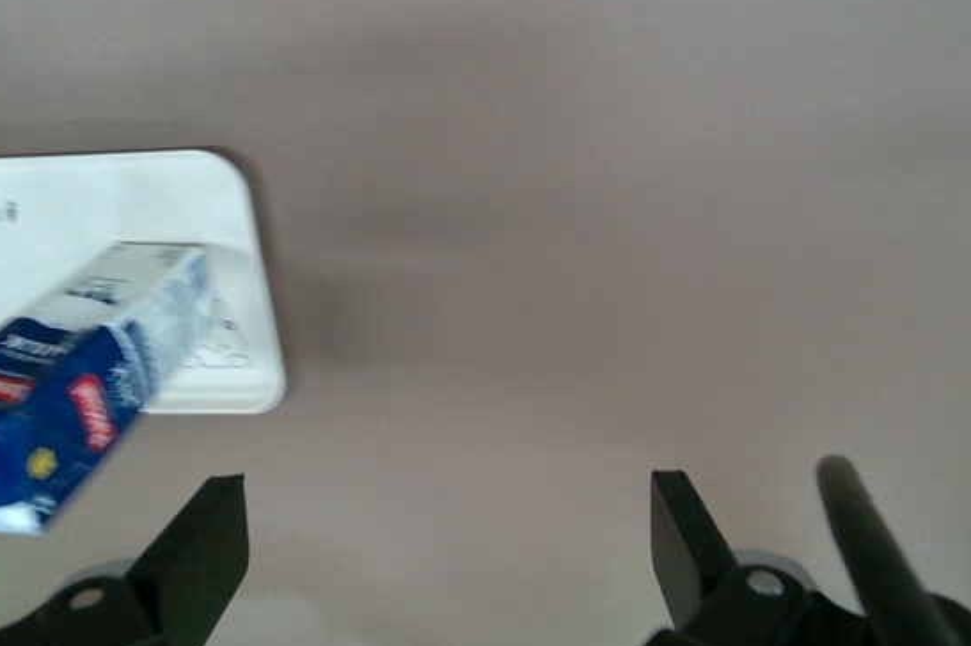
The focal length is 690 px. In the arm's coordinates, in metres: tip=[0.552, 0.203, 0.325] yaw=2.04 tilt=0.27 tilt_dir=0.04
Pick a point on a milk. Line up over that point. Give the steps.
Milk: at (64, 393)
Where the gripper would land: (527, 148)
Error right in the picture ≈ -0.239 m
Error up in the picture ≈ -0.094 m
Picture right, in the arm's axes = (cos(yaw), sin(yaw)) = (cos(2.04), sin(2.04)) = (-0.452, 0.892)
Picture up, in the arm's axes = (-sin(yaw), cos(yaw)) = (-0.892, -0.452)
Move = error right * picture right + error up * picture up = -0.239 * (-0.452, 0.892) + (-0.094) * (-0.892, -0.452) = (0.192, -0.171) m
Target = tip + move = (0.552, 0.203) + (0.192, -0.171) = (0.744, 0.032) m
Distance to move = sqrt(0.192^2 + (-0.171)^2) = 0.257 m
Lined up before moving (within 0.02 m)? 0.257 >= 0.02, so no
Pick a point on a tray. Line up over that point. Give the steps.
Tray: at (137, 203)
Where the gripper would land: (527, 148)
Error right in the picture ≈ -0.286 m
Error up in the picture ≈ -0.041 m
Picture right, in the arm's axes = (cos(yaw), sin(yaw)) = (cos(2.04), sin(2.04)) = (-0.452, 0.892)
Picture up, in the arm's axes = (-sin(yaw), cos(yaw)) = (-0.892, -0.452)
Move = error right * picture right + error up * picture up = -0.286 * (-0.452, 0.892) + (-0.041) * (-0.892, -0.452) = (0.166, -0.237) m
Target = tip + move = (0.552, 0.203) + (0.166, -0.237) = (0.718, -0.034) m
Distance to move = sqrt(0.166^2 + (-0.237)^2) = 0.289 m
Lined up before moving (within 0.02 m)? 0.289 >= 0.02, so no
